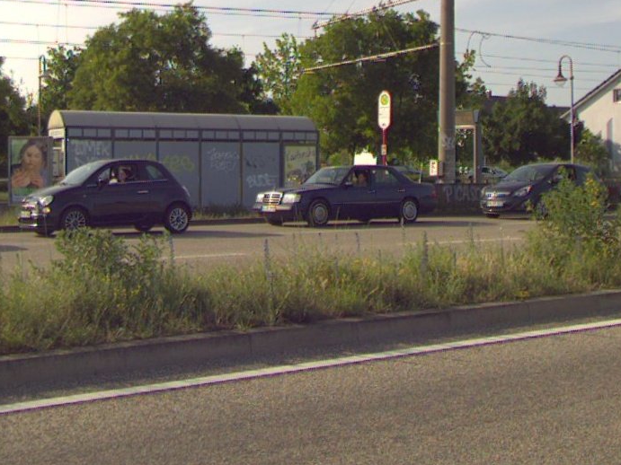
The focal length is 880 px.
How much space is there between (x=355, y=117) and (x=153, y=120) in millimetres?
22878

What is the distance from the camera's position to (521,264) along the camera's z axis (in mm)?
9406

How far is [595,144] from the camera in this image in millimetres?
82252

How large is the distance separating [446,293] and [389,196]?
13888 mm

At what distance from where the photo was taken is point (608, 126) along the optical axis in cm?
8197

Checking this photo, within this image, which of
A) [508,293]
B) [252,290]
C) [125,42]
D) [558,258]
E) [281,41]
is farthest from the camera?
[281,41]

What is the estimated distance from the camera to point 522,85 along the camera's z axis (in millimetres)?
62952

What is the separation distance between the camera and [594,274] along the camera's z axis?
9.49 m

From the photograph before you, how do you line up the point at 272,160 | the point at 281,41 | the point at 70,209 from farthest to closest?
the point at 281,41 → the point at 272,160 → the point at 70,209

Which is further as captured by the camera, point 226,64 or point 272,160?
point 226,64

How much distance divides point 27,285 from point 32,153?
18.7 m

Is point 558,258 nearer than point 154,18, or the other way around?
point 558,258

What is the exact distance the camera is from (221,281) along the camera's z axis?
703 cm

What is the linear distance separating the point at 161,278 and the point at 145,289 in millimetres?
385

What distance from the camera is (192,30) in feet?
133

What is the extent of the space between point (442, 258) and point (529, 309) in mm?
900

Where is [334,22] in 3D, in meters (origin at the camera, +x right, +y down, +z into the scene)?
(1.13, -9.93, 43.68)

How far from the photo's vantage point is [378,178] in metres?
22.0

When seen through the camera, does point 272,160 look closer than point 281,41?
Yes

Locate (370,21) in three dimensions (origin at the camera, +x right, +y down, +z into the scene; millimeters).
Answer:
(2896, -10090, 44099)

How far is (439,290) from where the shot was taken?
807 cm

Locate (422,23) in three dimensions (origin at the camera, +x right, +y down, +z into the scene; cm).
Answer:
(537, -986, 4402)

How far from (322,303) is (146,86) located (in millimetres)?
31970
